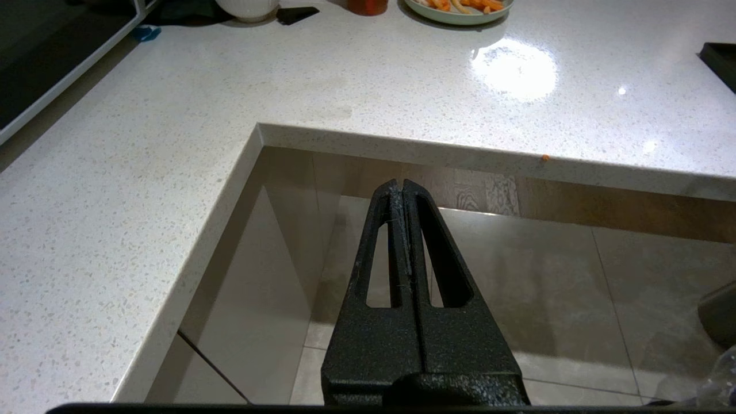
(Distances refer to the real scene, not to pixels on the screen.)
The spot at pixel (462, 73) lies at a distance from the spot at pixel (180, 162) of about 40 centimetres.
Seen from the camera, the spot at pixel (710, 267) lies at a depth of 138 centimetres.
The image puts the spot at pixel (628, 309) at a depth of 126 centimetres.
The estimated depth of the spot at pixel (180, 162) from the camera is 42 centimetres.
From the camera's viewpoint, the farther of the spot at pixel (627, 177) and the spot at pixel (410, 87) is the spot at pixel (410, 87).
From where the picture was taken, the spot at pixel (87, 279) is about 32 centimetres away.
